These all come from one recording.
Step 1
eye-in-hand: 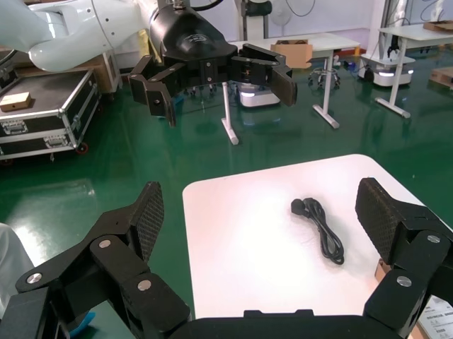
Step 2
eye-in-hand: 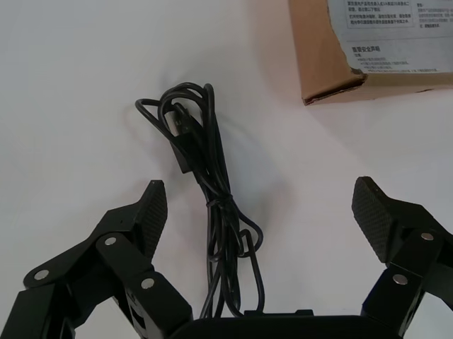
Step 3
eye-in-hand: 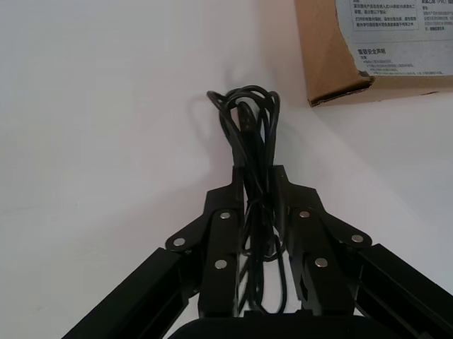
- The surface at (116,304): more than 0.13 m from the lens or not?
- No
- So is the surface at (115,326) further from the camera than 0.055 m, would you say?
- Yes
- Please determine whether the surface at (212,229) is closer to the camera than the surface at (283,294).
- Yes
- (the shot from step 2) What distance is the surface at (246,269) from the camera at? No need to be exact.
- 0.2 m
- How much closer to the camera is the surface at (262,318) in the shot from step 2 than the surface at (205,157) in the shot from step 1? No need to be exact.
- 2.4 m
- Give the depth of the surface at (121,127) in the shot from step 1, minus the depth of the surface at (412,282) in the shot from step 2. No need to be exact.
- 3.0 m
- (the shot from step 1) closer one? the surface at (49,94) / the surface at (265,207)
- The surface at (265,207)
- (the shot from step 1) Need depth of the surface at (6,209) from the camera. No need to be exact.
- 2.1 m
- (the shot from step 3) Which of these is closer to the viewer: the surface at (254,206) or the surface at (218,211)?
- The surface at (218,211)
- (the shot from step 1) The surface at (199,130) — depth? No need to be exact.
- 2.9 m
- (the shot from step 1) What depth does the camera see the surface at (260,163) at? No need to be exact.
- 2.3 m
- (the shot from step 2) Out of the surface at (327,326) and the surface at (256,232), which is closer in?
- The surface at (327,326)
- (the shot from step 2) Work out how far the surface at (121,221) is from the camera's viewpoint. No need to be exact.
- 0.1 m
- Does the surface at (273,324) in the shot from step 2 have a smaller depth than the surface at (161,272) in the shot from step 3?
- Yes
